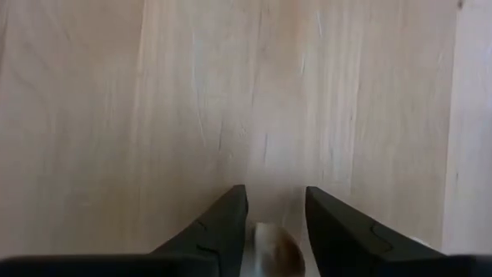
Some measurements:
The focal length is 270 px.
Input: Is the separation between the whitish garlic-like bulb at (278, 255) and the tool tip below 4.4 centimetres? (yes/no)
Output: Yes
